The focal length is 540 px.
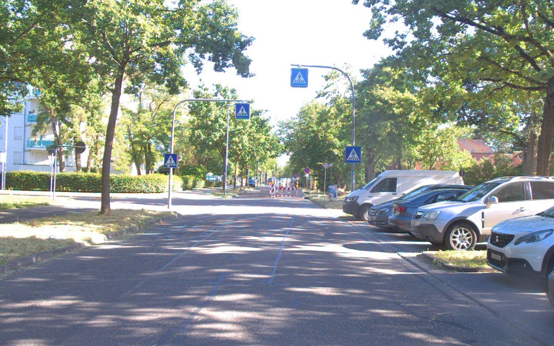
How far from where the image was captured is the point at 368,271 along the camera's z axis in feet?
30.8

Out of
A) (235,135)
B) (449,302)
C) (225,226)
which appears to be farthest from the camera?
(235,135)

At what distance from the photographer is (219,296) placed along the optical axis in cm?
711

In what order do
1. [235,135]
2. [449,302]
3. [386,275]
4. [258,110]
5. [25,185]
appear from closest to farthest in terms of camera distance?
[449,302], [386,275], [25,185], [235,135], [258,110]

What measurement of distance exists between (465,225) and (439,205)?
2.46 ft

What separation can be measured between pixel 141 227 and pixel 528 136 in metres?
23.7

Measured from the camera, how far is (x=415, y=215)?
1345 centimetres

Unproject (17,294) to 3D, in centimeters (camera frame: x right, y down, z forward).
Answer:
(-350, 157, 745)

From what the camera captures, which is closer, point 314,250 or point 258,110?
point 314,250

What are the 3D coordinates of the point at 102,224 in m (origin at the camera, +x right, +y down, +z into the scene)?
(-5.29, 1.48, 16.65)

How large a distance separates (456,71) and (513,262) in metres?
14.2

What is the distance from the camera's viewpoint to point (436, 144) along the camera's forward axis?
195ft

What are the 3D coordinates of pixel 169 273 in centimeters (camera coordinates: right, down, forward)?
(-175, 156, 889)

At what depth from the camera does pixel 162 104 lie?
65092 millimetres

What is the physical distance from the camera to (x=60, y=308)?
21.2 feet

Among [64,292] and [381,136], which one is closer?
[64,292]

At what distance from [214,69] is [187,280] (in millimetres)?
12118

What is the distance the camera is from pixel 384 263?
10261 millimetres

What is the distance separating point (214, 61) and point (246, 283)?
1251cm

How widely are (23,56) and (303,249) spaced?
18399 mm

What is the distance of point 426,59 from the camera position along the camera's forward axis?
838 inches

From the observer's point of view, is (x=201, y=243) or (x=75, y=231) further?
(x=75, y=231)

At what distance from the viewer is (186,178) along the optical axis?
64192 mm
